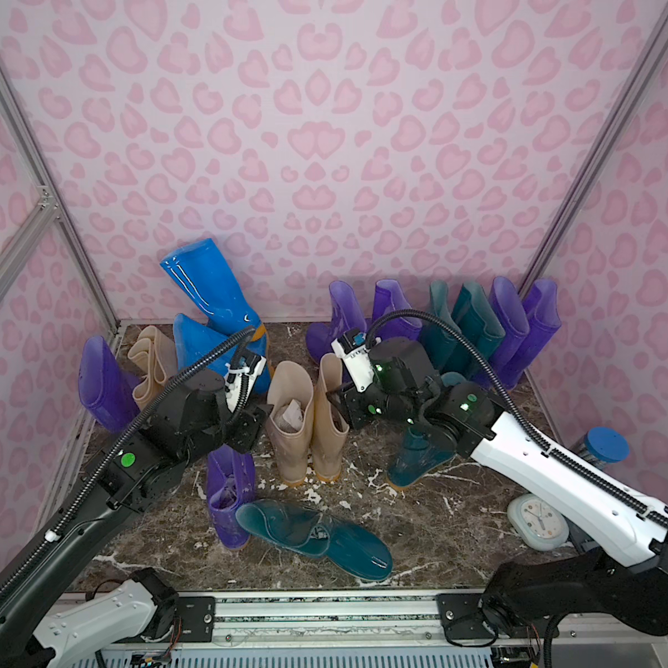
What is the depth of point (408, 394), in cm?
54.1
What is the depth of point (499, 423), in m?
0.48
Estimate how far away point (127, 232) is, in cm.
105.6
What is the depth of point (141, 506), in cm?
45.2
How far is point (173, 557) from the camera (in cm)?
82.4
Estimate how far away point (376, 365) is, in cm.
54.2
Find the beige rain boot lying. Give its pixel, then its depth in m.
(290, 406), 0.811 m
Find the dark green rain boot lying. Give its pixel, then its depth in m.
(353, 549), 0.773 m
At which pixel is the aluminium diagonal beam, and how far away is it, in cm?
(28, 229), 86.6 cm
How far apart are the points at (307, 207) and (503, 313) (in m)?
0.51
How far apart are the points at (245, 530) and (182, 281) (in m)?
0.60
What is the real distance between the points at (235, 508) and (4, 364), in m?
0.57
